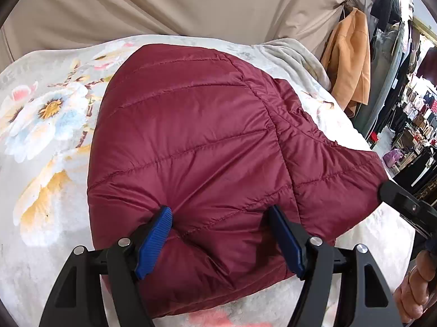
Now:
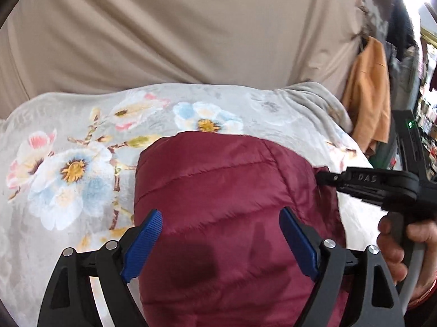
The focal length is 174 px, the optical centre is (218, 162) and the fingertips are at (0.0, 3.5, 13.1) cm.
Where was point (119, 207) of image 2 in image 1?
[89, 128]
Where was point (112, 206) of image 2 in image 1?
[82, 128]
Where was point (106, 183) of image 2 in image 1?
[79, 112]
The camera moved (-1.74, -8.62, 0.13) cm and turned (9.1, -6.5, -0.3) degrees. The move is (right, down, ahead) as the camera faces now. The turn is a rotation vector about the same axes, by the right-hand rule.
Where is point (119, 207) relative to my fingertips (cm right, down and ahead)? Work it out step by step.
In image 1: (89, 128)
Lens distortion: too large to triangulate
Depth by eye: about 23.0 cm
Right of the camera: about -15.1 cm
Down from the camera: about 6.9 cm
From the fingertips = (right, down, depth) - fingertips = (-15.1, 6.9, 23.0) - (0.0, 3.5, 13.1) = (-15.1, 3.4, 9.9) cm
Would closing now pinch that exact spot? no
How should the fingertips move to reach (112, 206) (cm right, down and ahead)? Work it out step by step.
In image 1: (82, 128)
Lens distortion: too large to triangulate
Depth by eye: about 22.7 cm
Right of the camera: about -16.4 cm
Down from the camera: about 6.8 cm
From the fingertips = (right, down, depth) - fingertips = (-16.4, 6.8, 22.7) - (0.0, 3.5, 13.1) = (-16.4, 3.3, 9.6) cm
Would closing now pinch that exact spot? no
